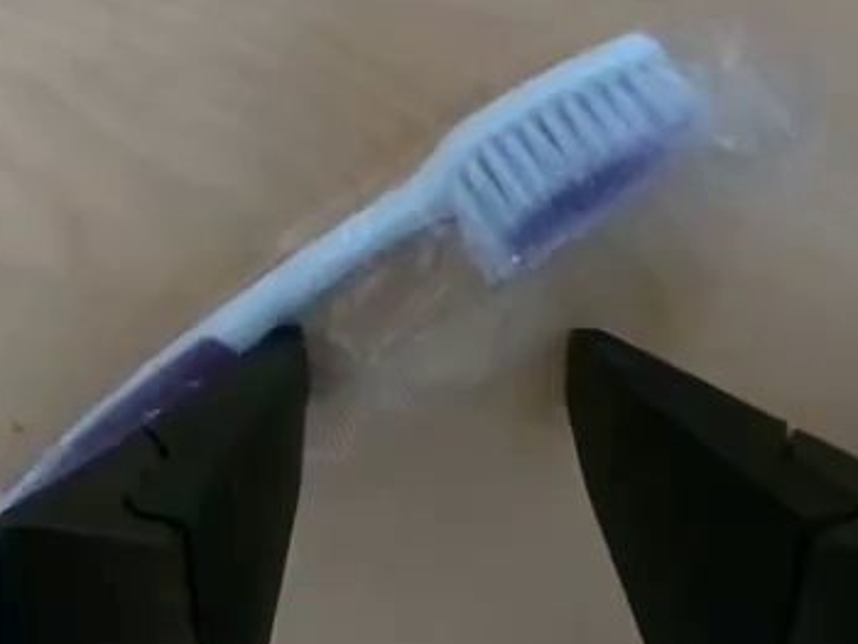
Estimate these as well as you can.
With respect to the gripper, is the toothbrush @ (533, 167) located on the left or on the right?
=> Right
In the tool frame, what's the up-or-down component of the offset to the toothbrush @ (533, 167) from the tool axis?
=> Up by 2.9 cm
